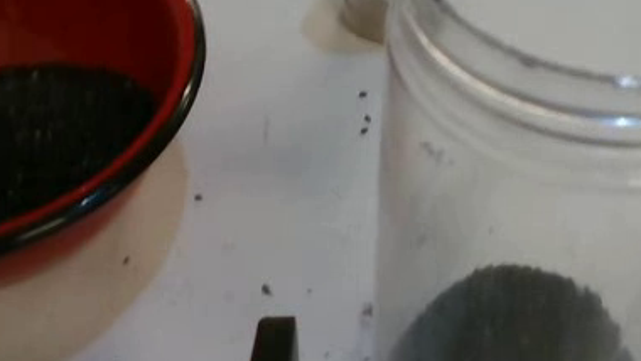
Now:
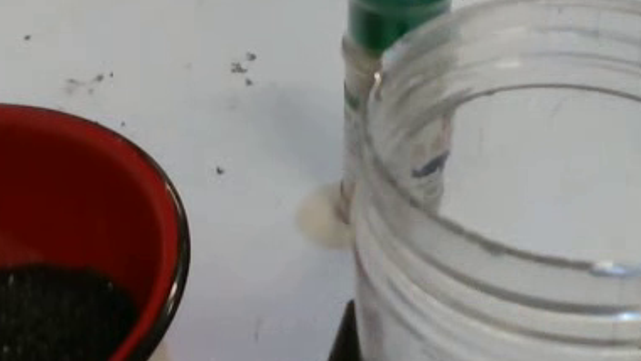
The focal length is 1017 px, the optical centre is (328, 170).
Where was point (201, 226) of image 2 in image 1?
[211, 31]
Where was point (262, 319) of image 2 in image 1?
[271, 118]
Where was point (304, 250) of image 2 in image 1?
[310, 55]
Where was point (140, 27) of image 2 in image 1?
out of view
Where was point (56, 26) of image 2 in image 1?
out of view
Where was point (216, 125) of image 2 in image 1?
out of view
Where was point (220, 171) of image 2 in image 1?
out of view
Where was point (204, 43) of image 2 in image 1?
out of view
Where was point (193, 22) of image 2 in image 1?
out of view
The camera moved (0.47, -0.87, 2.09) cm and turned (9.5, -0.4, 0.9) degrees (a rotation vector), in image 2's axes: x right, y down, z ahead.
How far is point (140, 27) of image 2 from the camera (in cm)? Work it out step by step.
Same point in image 1: out of view, so can't triangulate
Depth ≈ 49.1 cm
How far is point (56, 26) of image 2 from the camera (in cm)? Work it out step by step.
Same point in image 1: out of view, so can't triangulate
Depth ≈ 49.3 cm
